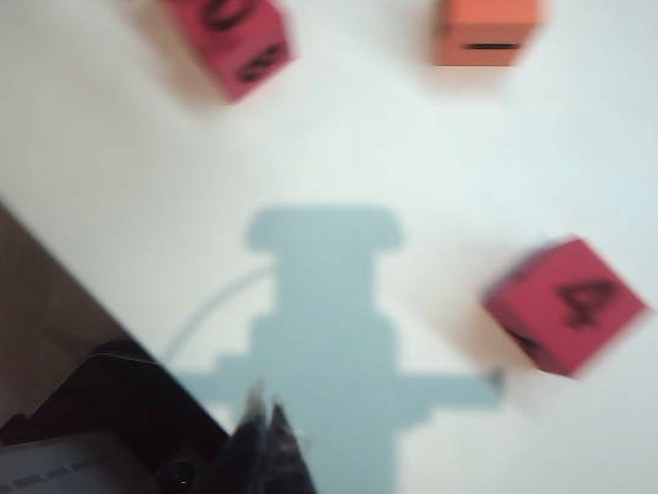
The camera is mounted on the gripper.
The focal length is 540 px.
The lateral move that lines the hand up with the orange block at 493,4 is 10.0 cm right.
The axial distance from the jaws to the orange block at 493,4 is 25.4 cm.
